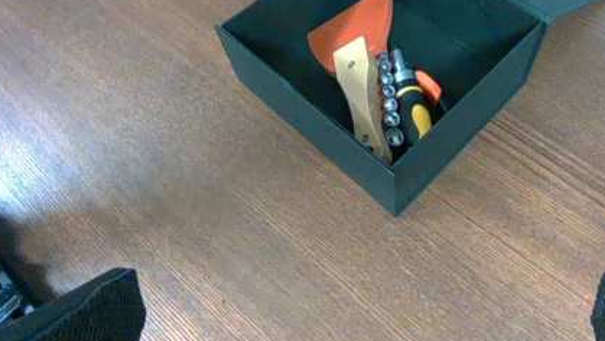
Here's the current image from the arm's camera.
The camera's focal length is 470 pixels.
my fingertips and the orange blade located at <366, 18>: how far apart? 14.3 in
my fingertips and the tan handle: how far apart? 12.7 in
